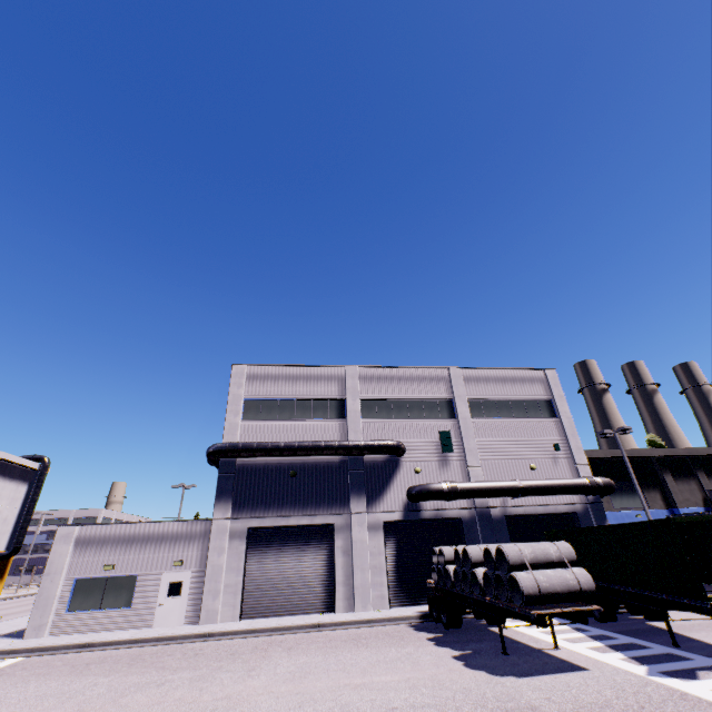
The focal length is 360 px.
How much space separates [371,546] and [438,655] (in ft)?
30.7

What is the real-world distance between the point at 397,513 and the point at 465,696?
1354 centimetres

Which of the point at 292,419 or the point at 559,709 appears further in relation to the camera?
the point at 292,419

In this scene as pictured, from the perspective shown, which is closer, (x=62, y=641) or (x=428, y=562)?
(x=62, y=641)

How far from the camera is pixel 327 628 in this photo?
16.8 meters

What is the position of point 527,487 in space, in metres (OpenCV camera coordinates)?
(10.79, 8.27, 22.34)

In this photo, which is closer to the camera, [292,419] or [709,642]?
[709,642]

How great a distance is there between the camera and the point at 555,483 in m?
22.8

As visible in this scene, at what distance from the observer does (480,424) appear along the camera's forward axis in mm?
25672

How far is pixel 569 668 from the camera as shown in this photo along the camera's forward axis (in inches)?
399

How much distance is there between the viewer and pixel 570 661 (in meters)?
10.7

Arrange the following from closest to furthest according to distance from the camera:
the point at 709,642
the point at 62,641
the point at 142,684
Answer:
the point at 142,684 → the point at 709,642 → the point at 62,641

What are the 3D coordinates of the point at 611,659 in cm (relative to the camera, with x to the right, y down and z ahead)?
(765, 908, 1066)

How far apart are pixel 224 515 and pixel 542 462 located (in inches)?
834

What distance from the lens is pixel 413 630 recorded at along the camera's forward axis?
15.7 metres

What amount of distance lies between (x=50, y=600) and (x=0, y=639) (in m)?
2.67

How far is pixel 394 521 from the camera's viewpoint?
21.8 metres

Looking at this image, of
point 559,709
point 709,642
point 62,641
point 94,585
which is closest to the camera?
point 559,709

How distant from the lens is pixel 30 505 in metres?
47.3

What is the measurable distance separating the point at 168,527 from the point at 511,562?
59.8ft

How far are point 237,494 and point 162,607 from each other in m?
6.28

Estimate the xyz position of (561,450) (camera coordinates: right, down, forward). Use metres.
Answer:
(14.72, 6.74, 25.53)

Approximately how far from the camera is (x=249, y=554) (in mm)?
20297
